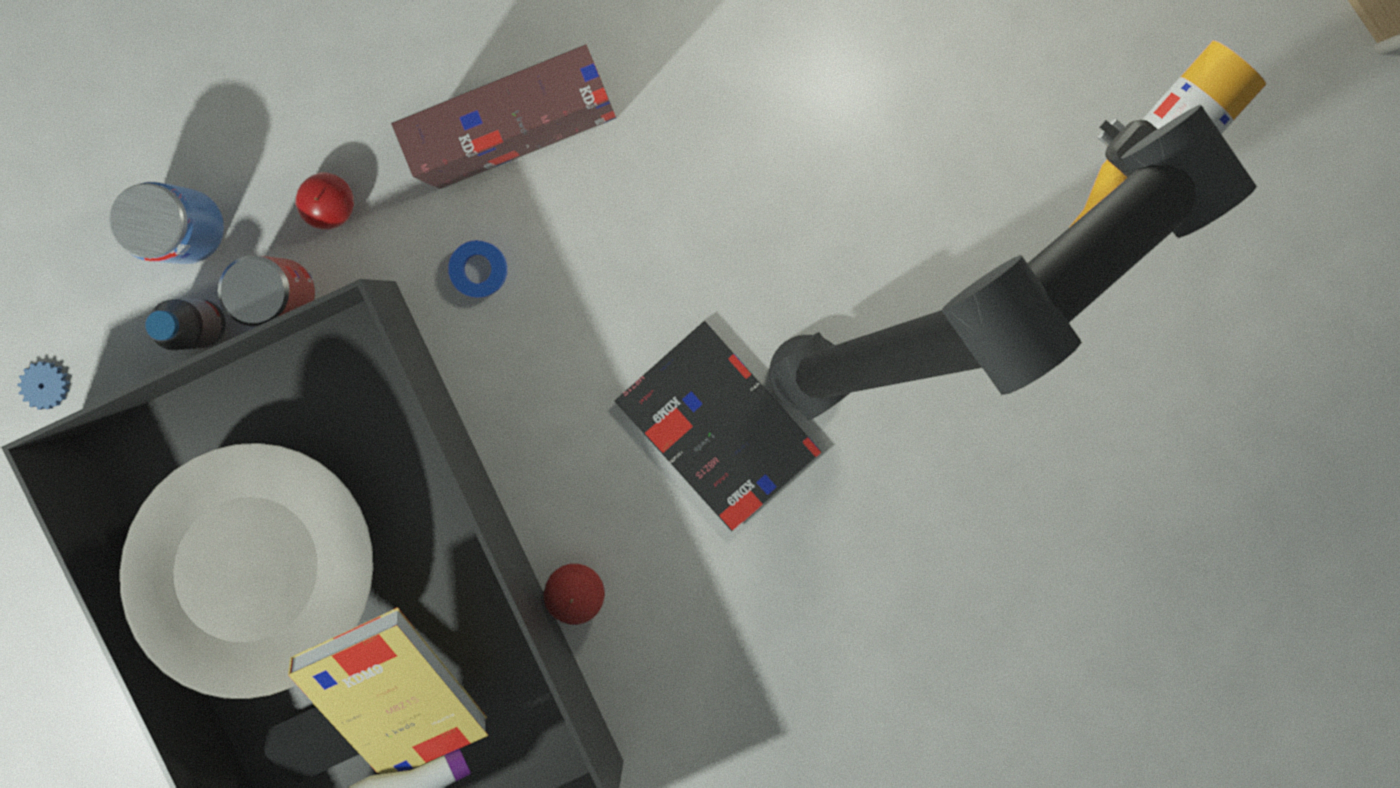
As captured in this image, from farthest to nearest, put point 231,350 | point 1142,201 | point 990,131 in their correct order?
1. point 990,131
2. point 231,350
3. point 1142,201

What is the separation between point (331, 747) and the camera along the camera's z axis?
1.583 meters

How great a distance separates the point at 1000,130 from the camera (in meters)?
1.590

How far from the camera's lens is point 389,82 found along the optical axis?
1.585 metres

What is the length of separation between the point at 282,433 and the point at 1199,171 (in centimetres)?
104.1

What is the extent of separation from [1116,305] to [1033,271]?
2.284 feet

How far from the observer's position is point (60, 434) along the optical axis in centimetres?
152.4

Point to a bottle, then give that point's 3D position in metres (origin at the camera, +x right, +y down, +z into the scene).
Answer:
(186,324), at (-0.537, -0.073, 1.501)

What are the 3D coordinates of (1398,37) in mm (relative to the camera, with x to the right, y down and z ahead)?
(745, -380, 1531)

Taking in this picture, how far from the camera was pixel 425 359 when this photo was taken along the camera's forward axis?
5.130ft

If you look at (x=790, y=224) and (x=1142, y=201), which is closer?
(x=1142, y=201)

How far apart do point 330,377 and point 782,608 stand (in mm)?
569

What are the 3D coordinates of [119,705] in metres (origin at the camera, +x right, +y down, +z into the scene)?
(-0.659, 0.353, 1.629)

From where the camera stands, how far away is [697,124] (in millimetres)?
1589

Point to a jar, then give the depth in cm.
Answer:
(166,223), 147.2 cm

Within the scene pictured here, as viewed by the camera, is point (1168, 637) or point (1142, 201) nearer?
point (1142, 201)

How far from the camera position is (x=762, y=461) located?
5.243 feet

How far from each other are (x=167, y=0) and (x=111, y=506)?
0.563 metres

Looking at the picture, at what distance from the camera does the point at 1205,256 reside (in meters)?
1.599
